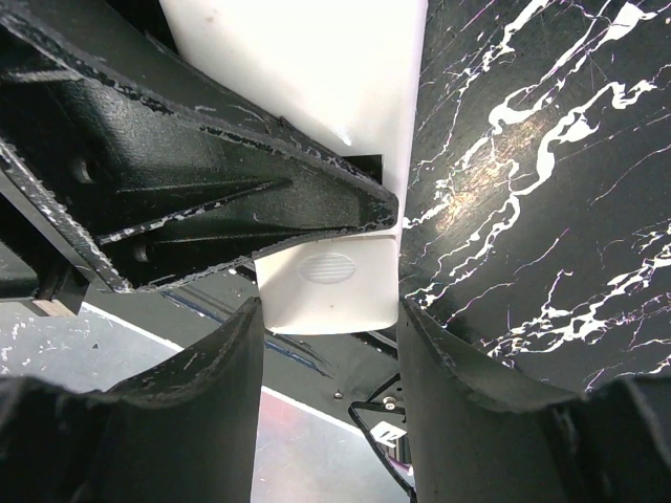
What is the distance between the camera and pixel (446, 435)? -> Estimated at 0.078 m.
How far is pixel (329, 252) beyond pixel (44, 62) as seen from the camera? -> 0.069 m more distance.
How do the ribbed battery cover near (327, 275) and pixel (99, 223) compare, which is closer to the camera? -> Pixel (99, 223) is nearer.
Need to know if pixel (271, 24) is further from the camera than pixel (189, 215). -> No.
